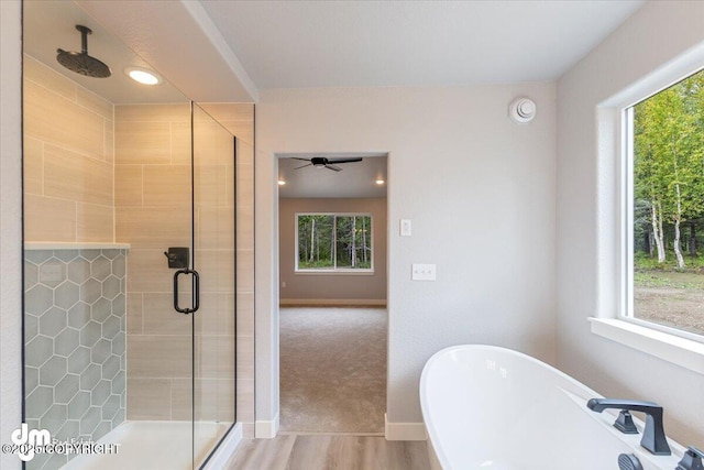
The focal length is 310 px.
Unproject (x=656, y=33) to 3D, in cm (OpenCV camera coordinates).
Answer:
(137, -91, 138)

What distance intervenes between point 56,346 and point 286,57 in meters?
1.99

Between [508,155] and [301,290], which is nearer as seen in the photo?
[508,155]

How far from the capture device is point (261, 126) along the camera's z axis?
7.33 ft

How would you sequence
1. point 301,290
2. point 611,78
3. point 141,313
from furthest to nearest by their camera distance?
point 301,290 → point 141,313 → point 611,78

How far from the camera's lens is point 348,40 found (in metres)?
1.68

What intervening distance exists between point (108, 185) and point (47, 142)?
53 centimetres

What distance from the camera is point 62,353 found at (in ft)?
5.22

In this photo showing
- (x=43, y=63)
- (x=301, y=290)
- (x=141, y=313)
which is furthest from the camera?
(x=301, y=290)

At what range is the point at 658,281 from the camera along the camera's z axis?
61.2 inches

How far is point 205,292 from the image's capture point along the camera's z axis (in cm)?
209

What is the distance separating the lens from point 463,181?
2.17 meters

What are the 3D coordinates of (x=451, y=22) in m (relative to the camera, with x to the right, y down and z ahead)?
(0.50, -1.07, 1.54)

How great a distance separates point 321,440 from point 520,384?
4.48 ft

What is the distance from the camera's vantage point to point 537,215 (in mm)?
2158

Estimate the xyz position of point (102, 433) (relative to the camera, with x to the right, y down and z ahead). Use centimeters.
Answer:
(-151, 120, 185)

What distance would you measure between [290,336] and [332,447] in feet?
8.74

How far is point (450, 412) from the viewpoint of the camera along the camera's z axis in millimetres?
1770

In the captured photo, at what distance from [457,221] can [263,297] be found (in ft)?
4.88

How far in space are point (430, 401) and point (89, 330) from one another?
6.52ft

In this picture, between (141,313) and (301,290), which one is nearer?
(141,313)

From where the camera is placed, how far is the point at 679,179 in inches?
56.2

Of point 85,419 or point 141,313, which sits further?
point 141,313
